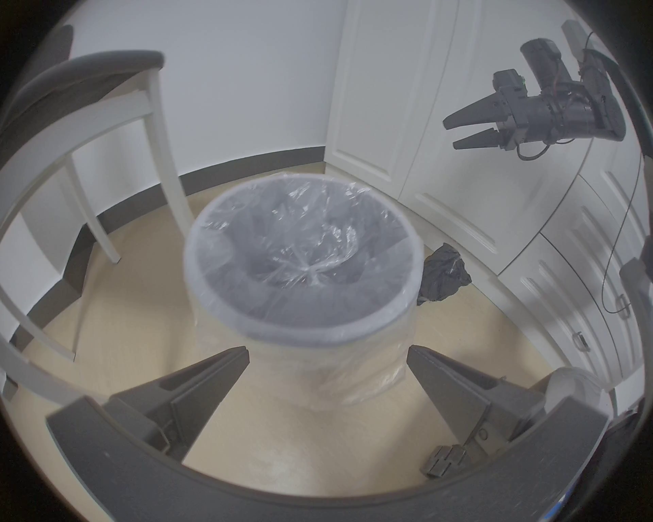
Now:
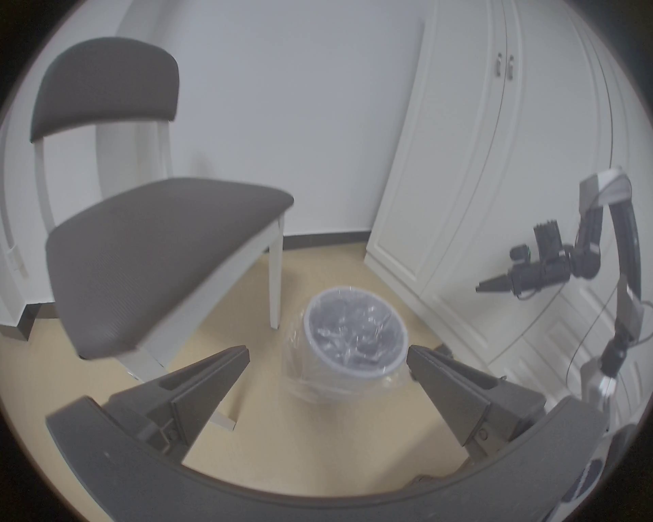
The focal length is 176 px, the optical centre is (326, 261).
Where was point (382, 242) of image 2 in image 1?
[341, 145]
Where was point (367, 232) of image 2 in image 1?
[326, 148]
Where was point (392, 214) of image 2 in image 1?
[347, 106]
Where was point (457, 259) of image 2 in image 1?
[439, 138]
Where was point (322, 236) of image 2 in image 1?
[269, 157]
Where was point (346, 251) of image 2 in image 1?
[301, 171]
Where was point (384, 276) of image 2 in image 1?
hidden
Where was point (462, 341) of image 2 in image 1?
[461, 249]
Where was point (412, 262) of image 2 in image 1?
[381, 158]
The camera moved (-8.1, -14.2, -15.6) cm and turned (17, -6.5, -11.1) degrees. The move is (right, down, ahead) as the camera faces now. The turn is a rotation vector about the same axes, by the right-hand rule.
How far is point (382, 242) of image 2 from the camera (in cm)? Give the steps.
Match in image 1: (341, 145)
Lens distortion: too large to triangulate
Estimated depth ≈ 87.0 cm
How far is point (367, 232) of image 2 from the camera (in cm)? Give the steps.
Match in image 1: (326, 148)
Lens distortion: too large to triangulate
Estimated depth ≈ 121.7 cm
